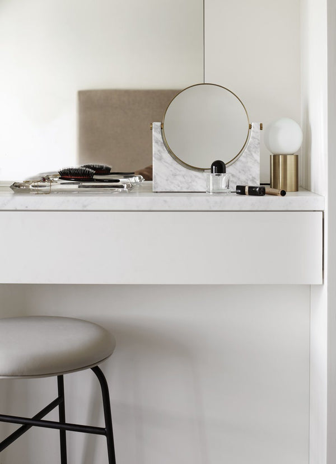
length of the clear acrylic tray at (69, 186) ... 1 foot
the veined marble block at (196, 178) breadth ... 1 foot
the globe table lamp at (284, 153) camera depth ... 6 feet
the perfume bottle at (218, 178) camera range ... 6 feet
